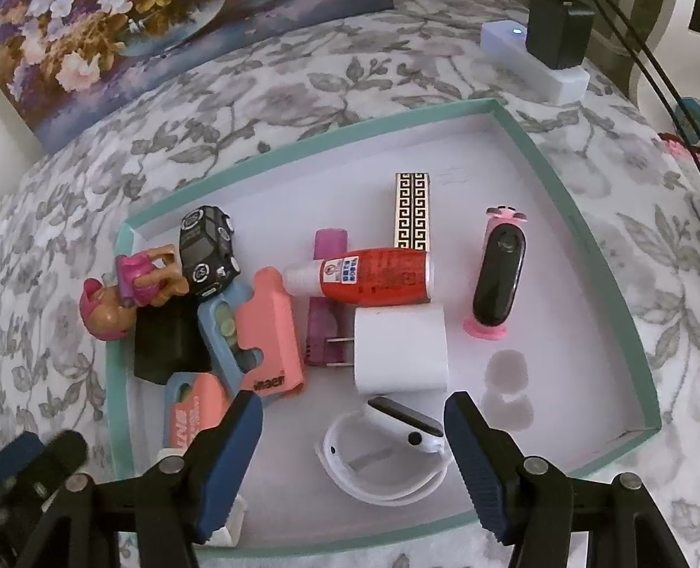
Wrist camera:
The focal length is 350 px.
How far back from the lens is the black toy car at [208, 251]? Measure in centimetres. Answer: 19.0
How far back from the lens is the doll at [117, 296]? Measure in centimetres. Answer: 16.7
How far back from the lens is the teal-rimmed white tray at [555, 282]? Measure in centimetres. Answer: 17.5
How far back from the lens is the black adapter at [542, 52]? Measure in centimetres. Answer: 21.5
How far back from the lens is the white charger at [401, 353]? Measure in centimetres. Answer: 15.0
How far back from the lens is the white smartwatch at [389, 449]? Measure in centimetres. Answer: 15.8
